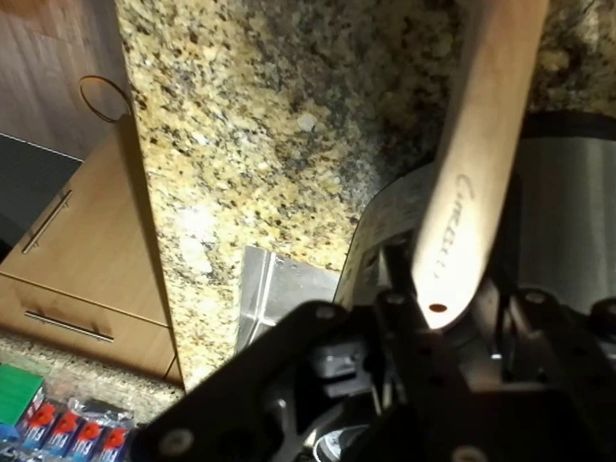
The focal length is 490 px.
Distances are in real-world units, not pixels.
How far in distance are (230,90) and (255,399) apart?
0.279 metres

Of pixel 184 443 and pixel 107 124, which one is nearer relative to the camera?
pixel 184 443

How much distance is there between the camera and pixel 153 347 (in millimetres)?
1169

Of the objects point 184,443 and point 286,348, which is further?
point 286,348

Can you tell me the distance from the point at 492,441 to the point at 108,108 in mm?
1849

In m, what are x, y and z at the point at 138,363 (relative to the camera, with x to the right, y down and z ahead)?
(-0.380, 0.300, 1.142)

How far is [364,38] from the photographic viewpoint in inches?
10.86

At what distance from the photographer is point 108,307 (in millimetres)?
1207

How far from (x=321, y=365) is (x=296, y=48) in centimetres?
22.9

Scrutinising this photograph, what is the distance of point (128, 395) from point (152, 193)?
0.884 m

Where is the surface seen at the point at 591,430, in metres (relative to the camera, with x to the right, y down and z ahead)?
(0.043, 0.031, 0.071)

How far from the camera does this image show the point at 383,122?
1.047 ft

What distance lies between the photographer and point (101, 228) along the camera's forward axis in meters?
1.324

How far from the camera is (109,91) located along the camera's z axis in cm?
166.5

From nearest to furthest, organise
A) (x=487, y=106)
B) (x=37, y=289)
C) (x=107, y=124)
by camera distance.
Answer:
(x=487, y=106) < (x=37, y=289) < (x=107, y=124)

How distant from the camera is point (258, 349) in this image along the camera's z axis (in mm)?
107

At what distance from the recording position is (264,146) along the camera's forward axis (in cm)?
37.0

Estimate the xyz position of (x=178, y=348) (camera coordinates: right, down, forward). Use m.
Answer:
(-0.205, 0.188, 0.803)

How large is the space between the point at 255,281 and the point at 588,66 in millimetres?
398

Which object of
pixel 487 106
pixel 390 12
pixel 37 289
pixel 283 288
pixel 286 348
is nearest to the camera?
pixel 286 348

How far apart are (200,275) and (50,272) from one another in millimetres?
828

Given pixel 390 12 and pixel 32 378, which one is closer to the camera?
pixel 390 12

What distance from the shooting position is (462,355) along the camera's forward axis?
7.08 inches
